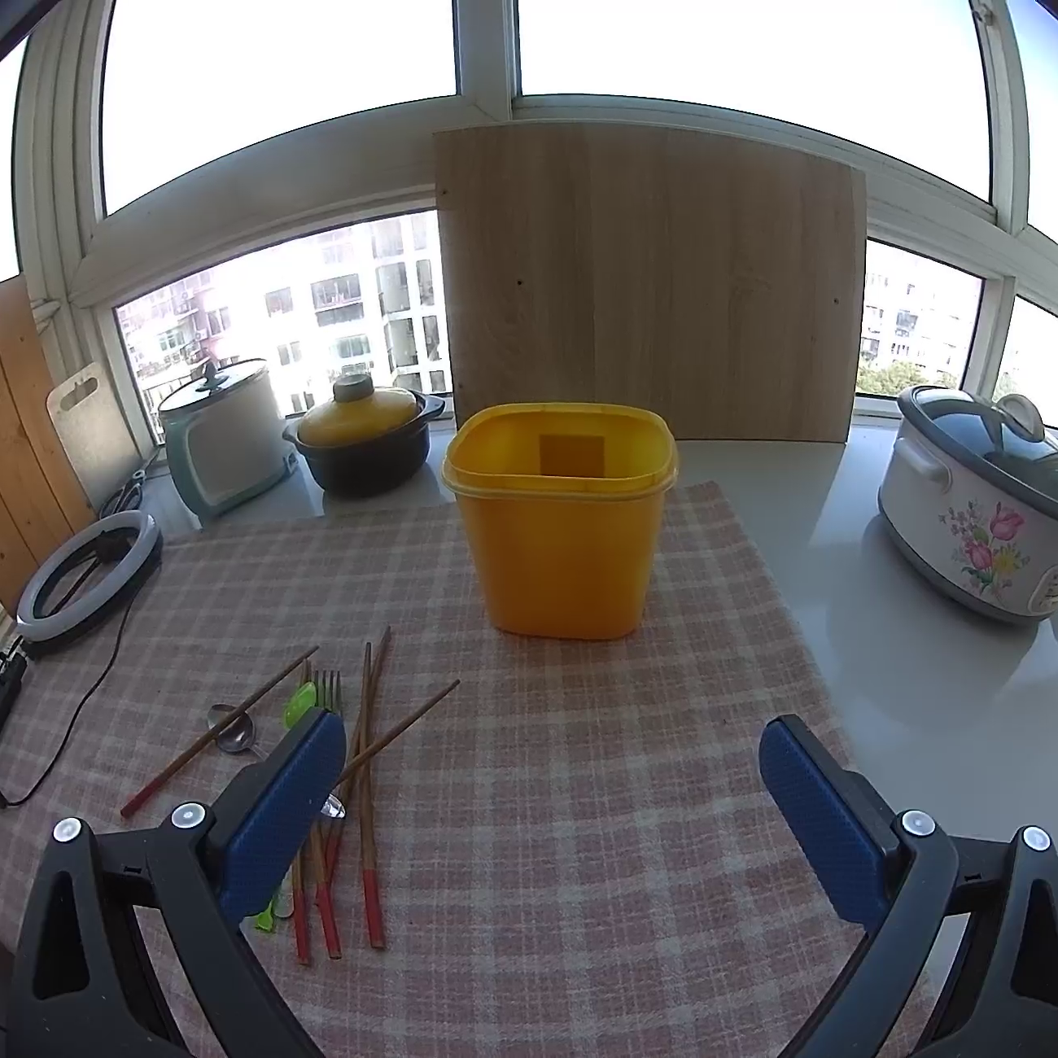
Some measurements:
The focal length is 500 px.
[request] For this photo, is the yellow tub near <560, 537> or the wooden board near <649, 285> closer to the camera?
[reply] the yellow tub
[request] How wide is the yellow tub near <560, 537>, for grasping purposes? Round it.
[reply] about 12 cm
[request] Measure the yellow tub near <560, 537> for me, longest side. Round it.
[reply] about 17 cm
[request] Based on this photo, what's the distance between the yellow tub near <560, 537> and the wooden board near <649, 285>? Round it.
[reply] about 40 cm
